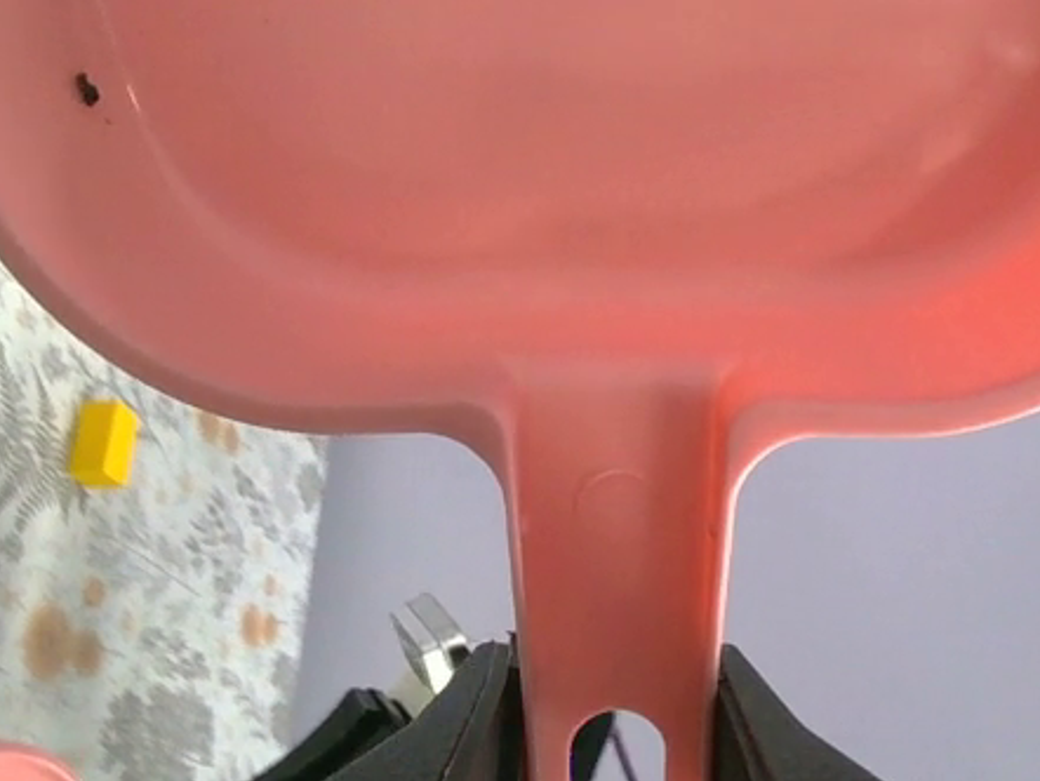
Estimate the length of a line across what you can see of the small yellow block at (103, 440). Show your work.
True span: about 5.7 cm
Edges: (96, 488), (110, 399)
Span in the image = sqrt((110 - 96)^2 + (488 - 399)^2) = 90 px
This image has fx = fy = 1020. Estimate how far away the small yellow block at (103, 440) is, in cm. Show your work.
Depth = focal length * true span / span in the image = 1020 * 5.7 / 90 = 64.6 cm
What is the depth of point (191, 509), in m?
0.77
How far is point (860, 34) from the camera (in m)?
0.12
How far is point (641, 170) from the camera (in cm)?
12.8
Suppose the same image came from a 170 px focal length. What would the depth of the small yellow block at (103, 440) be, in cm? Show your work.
Depth = focal length * true span / span in the image = 170 * 5.7 / 90 = 10.8 cm
